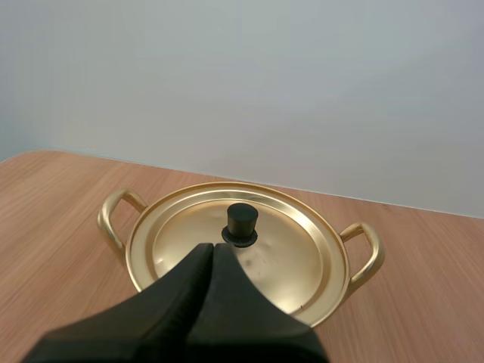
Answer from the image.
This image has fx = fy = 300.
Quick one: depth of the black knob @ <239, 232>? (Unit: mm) 219 mm.
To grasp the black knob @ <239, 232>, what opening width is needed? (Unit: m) 0.021 m.
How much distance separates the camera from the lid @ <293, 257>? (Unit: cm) 22.0 cm.
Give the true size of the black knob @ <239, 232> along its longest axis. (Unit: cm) 3.3 cm.
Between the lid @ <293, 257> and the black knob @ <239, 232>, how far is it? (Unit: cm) 4.4 cm.
